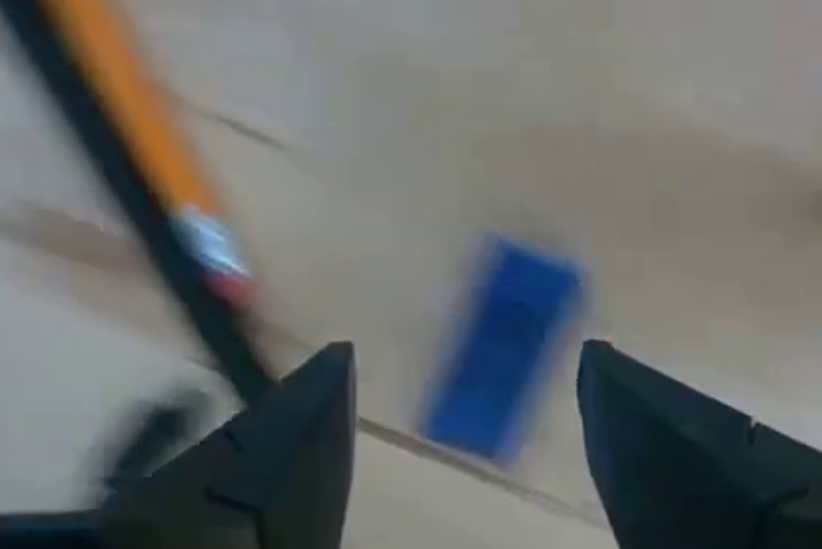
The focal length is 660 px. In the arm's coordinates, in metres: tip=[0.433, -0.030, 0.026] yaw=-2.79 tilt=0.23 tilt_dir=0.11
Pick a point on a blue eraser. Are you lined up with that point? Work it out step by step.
Blue eraser: pixel (527, 298)
Going straight down, the gripper lands at: (503, 314)
Offset right in the image ≈ 0.005 m
Offset up in the image ≈ 0.004 m
Image right, in the arm's axes = (cos(yaw), sin(yaw)) = (cos(-2.79), sin(-2.79)) = (-0.939, -0.344)
Image up, in the arm's axes = (-sin(yaw), cos(yaw)) = (0.344, -0.939)
Move = offset right × image right + offset up × image up = 0.005 × (-0.939, -0.344) + 0.004 × (0.344, -0.939) = (-0.003, -0.005) m
Target = tip + move = (0.433, -0.030) + (-0.003, -0.005) = (0.430, -0.035) m
Length of the move = √((-0.003)² + (-0.005)²) = 0.006 m
Lined up (within 0.02 m)? 0.006 < 0.02, so yes
